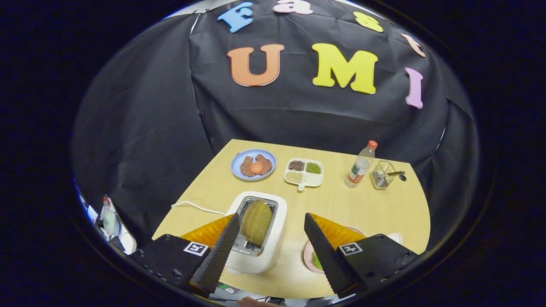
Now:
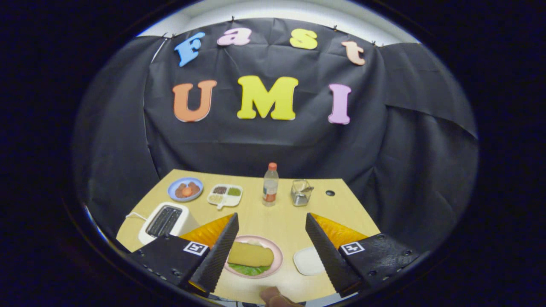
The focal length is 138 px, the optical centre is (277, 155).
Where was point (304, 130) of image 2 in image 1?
[384, 106]
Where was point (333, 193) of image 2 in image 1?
[405, 178]
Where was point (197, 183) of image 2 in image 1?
[267, 156]
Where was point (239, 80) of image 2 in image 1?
[314, 46]
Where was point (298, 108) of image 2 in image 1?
[378, 84]
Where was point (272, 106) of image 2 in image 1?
[352, 77]
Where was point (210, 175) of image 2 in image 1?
[281, 147]
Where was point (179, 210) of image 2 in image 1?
[272, 202]
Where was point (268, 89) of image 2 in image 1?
[347, 59]
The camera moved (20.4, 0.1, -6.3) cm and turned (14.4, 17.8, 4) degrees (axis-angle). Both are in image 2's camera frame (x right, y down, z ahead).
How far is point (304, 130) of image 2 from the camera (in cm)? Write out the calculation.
Same point in image 1: (384, 106)
Lens distortion: too large to triangulate
Depth by eye ≈ 83.8 cm
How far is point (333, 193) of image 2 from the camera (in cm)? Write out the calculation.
Same point in image 1: (405, 178)
Lens distortion: too large to triangulate
Depth by eye ≈ 68.5 cm
